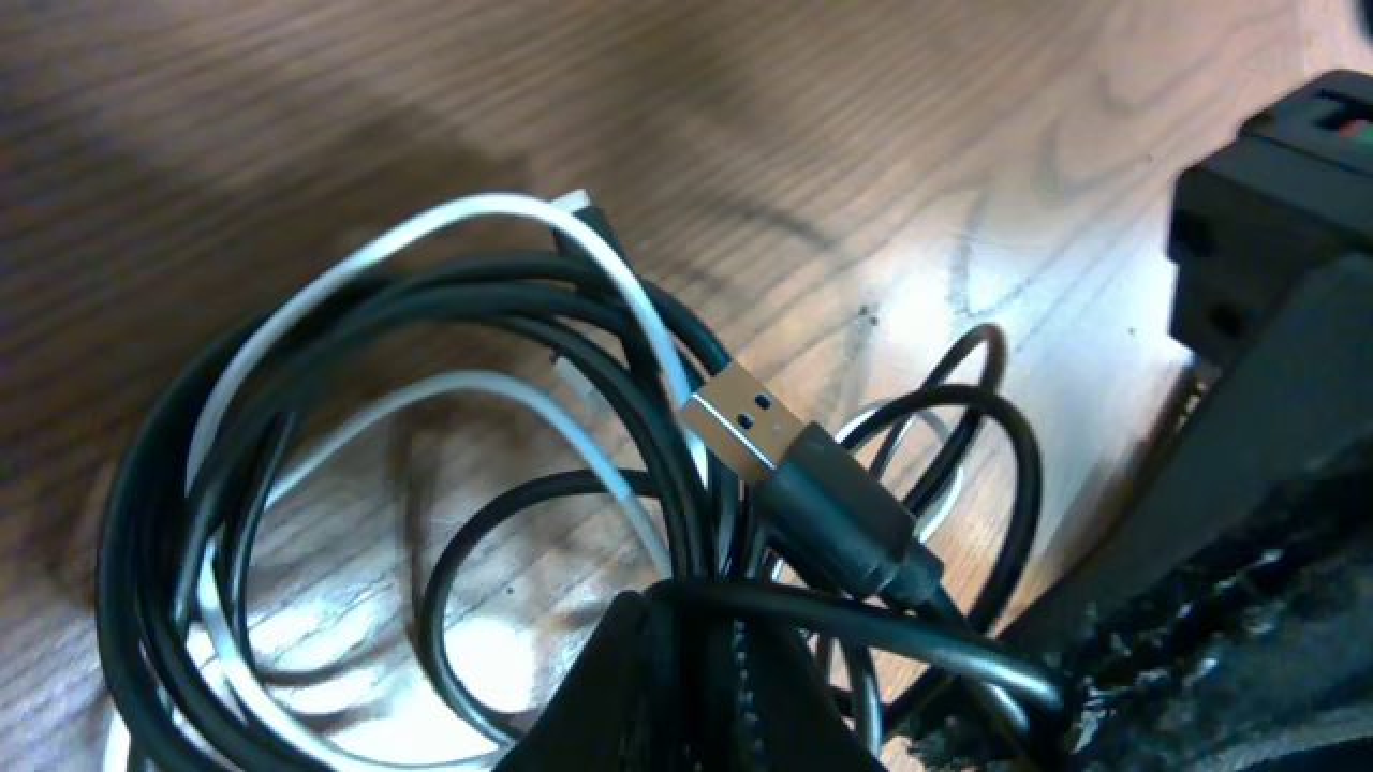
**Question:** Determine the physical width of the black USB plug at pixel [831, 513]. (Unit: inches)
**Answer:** about 0.6 inches

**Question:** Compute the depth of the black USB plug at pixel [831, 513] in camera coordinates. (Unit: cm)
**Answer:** about 9.1 centimeters

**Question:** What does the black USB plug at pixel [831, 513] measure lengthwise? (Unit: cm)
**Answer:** about 4.1 centimeters

